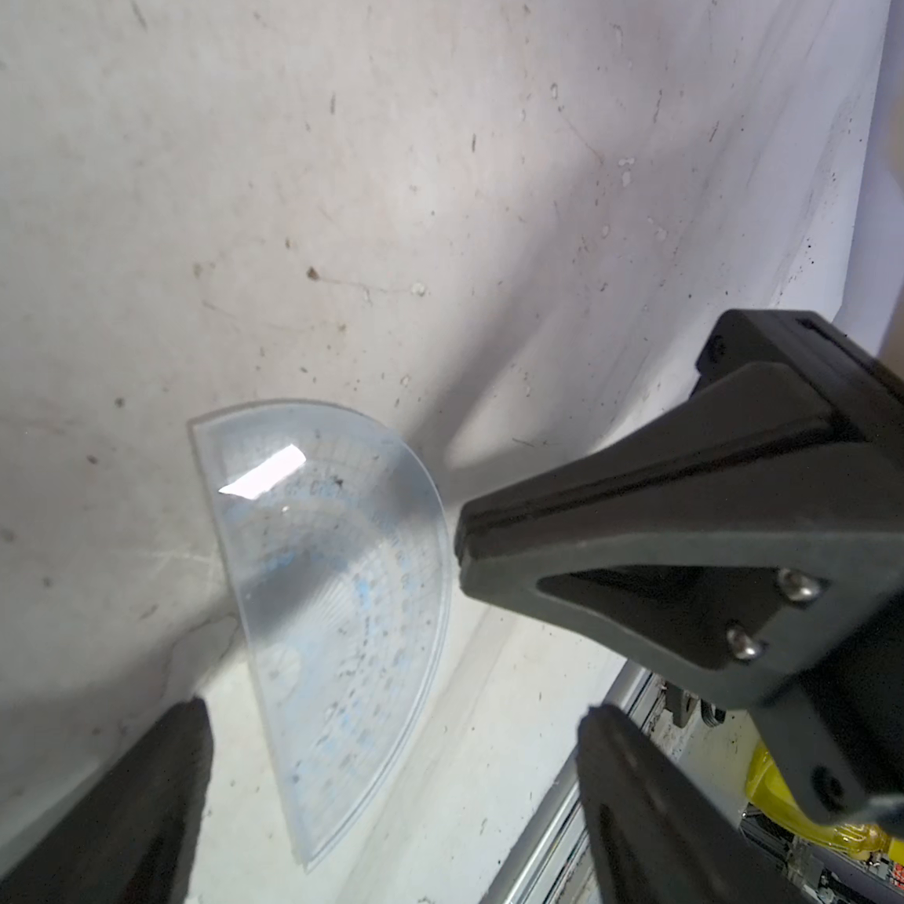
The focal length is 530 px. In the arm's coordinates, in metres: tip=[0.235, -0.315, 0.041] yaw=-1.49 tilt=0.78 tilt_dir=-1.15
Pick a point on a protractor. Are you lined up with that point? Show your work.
Protractor: pixel (333, 622)
Going straight down, the gripper lands at: (313, 659)
Error right in the picture ≈ 0.005 m
Error up in the picture ≈ 0.006 m
Picture right, in the arm's axes = (cos(yaw), sin(yaw)) = (cos(-1.49), sin(-1.49)) = (0.081, -0.997)
Picture up, in the arm's axes = (-sin(yaw), cos(yaw)) = (0.997, 0.081)
Move = error right × picture right + error up × picture up = 0.005 × (0.081, -0.997) + 0.006 × (0.997, 0.081) = (0.006, -0.004) m
Target = tip + move = (0.235, -0.315) + (0.006, -0.004) = (0.241, -0.319) m
Distance to move = √(0.006² + (-0.004)²) = 0.007 m
Lined up (within 0.02 m)? 0.007 < 0.02, so yes
